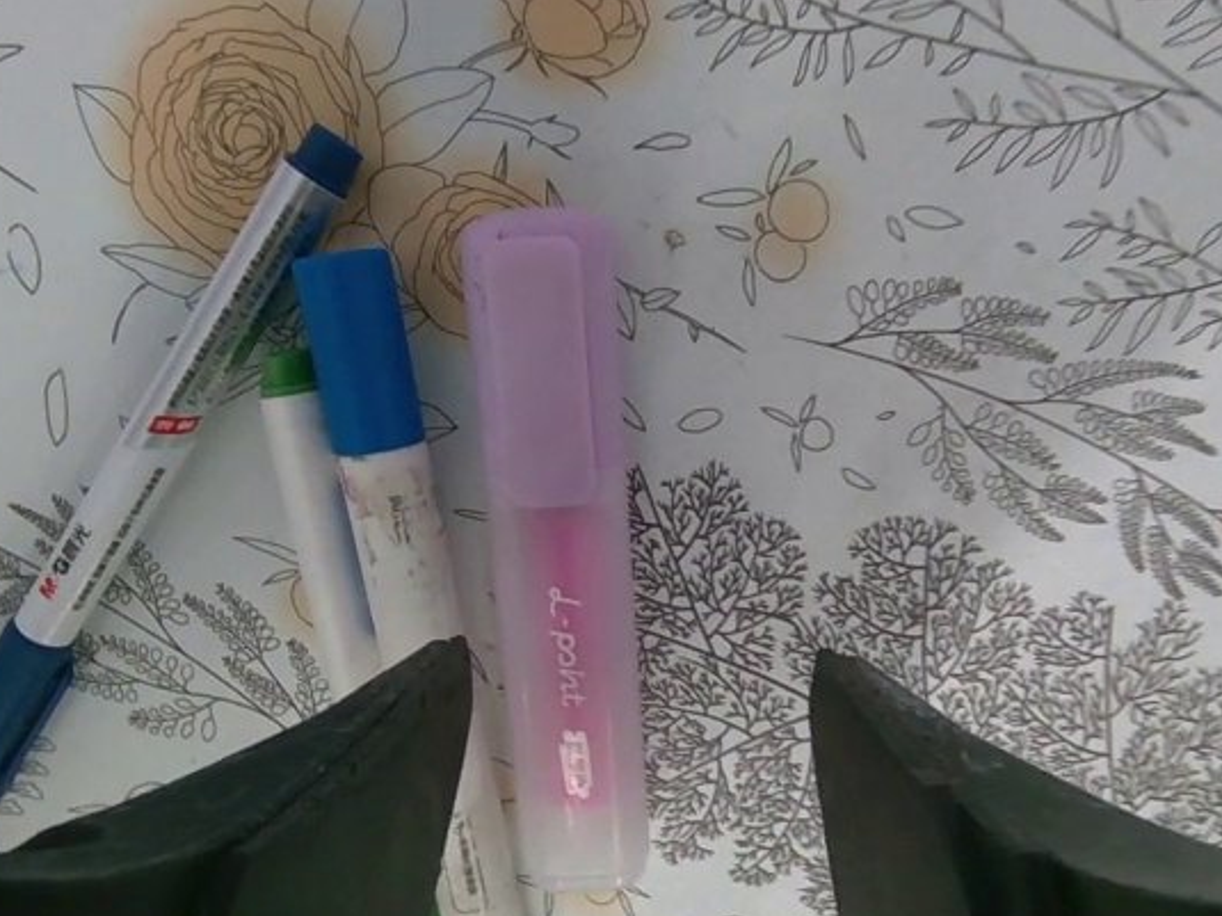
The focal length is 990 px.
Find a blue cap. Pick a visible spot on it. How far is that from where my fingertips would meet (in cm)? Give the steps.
Where the fingertips would meet: pixel (632, 678), depth ≈ 14.9 cm
Blue cap: pixel (348, 293), depth ≈ 14.9 cm
Ahead = object depth - fingertip depth = 14.9 - 14.9 = 0.0 cm
Right of the fingertips ≈ -4.3 cm
Down from the fingertips ≈ -5.8 cm
Straight-line distance = √(ahead² + right² + down²) = √(0.0² + (-4.3)² + (-5.8)²) = 7.2 cm
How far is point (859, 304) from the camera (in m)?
0.163
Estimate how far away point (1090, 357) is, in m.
0.165
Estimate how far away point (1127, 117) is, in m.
0.156
